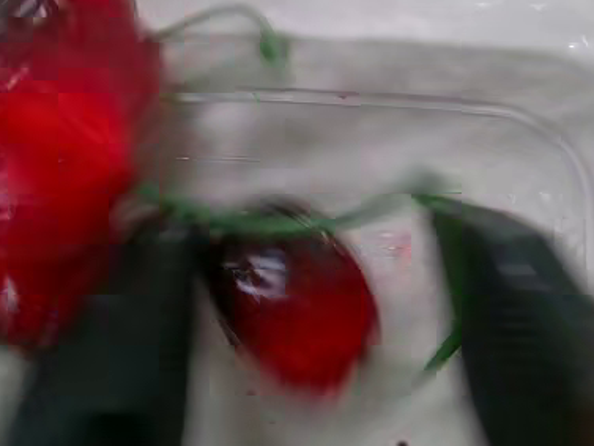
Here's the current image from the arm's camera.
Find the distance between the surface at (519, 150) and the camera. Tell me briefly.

Maybe 115 millimetres.

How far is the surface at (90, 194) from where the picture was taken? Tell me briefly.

Somewhere near 78 millimetres.

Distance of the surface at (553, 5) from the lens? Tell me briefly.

Around 117 millimetres.

